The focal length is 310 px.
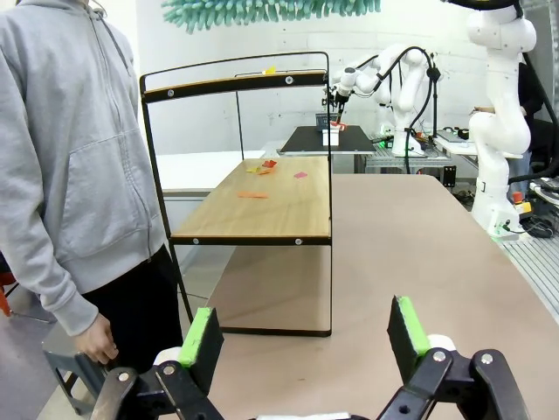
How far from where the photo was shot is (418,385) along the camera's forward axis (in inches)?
3.19

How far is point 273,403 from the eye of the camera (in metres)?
0.327

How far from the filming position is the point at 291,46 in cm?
307.6

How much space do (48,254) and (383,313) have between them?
0.533m

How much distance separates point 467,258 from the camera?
1.856ft

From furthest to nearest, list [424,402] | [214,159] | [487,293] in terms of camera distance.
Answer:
[214,159], [487,293], [424,402]

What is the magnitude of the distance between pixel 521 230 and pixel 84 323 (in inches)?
48.59

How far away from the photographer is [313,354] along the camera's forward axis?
0.394 m

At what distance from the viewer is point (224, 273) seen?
0.588 m

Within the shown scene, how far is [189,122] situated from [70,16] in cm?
213.1

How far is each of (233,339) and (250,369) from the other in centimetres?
6.4

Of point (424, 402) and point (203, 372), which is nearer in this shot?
point (424, 402)

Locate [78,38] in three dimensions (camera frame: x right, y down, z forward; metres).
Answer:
(-0.380, -0.344, 0.414)

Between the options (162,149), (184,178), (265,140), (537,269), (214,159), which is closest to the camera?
(537,269)

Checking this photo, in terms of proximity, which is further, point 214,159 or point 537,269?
point 214,159

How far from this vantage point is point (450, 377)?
0.087 metres

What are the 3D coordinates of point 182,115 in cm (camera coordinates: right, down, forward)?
(-82.3, -87.4, 230.9)

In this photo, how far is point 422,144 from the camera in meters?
2.025

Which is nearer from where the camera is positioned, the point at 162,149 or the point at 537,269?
the point at 537,269

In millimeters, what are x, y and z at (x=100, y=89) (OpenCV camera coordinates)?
(-346, -255, 483)

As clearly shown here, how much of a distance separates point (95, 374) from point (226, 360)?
0.943m

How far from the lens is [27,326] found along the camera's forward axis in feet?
4.835

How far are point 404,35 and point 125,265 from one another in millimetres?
3556
